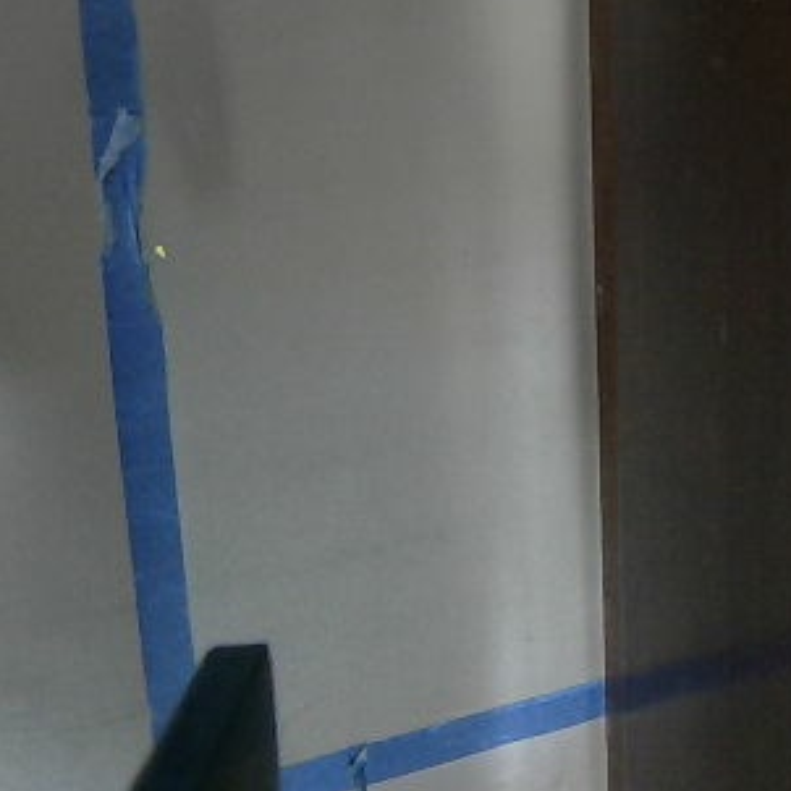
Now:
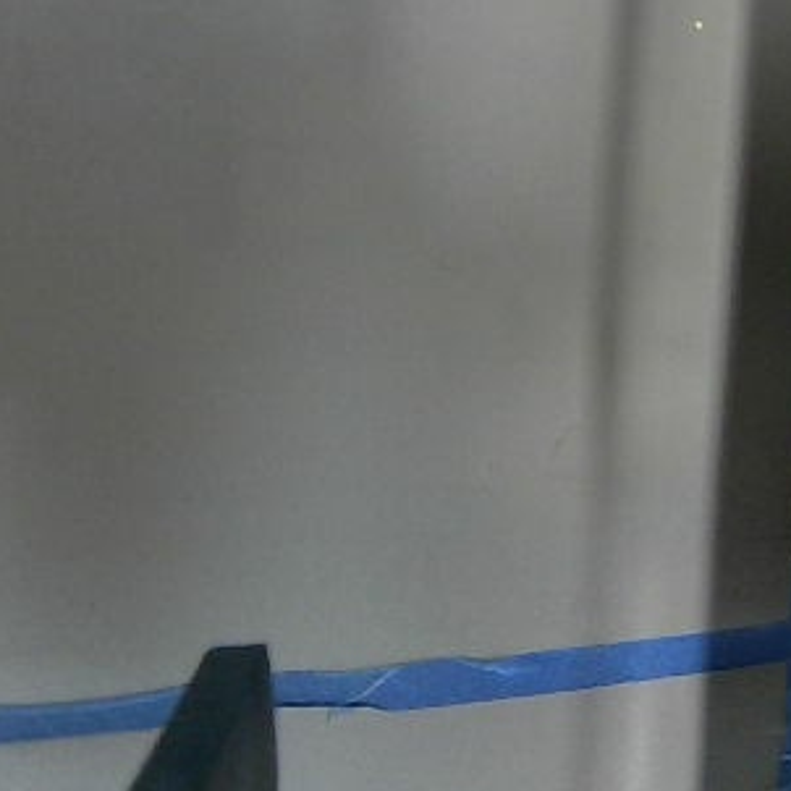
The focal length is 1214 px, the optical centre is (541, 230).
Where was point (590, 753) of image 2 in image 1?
out of view
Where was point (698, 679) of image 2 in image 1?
out of view
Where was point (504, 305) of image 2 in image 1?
out of view
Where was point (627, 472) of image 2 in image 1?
out of view
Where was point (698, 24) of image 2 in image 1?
out of view
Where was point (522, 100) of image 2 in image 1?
out of view
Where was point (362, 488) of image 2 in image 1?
out of view
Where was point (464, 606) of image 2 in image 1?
out of view
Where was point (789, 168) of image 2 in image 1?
[36, 294]
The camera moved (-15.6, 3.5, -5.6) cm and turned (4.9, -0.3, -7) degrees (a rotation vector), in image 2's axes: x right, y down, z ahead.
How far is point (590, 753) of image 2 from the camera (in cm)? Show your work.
In image 1: out of view, so can't triangulate
Depth ≈ 28.1 cm
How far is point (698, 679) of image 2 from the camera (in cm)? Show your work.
In image 1: out of view, so can't triangulate
Depth ≈ 29.1 cm
